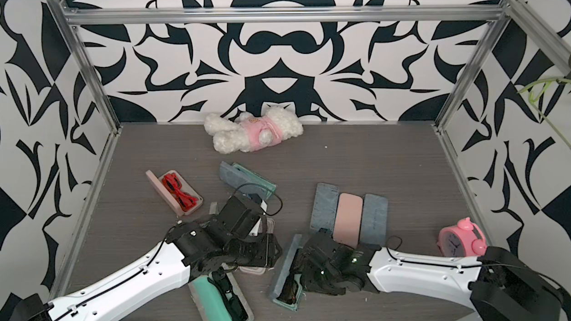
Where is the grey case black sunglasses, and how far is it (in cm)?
(288, 292), 83.9 cm
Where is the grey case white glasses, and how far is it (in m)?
(326, 194), 1.005 m
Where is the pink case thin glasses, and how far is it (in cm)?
(347, 229), 94.2 cm
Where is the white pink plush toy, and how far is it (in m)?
(248, 131), 1.079 m
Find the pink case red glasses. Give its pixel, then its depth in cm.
(171, 184), 102.9 cm
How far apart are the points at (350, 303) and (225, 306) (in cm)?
30.2
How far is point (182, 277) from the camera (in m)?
0.513
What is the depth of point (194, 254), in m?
0.527
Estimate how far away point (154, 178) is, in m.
0.981
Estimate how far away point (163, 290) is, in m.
0.505
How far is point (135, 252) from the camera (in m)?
0.512
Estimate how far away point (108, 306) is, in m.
0.444
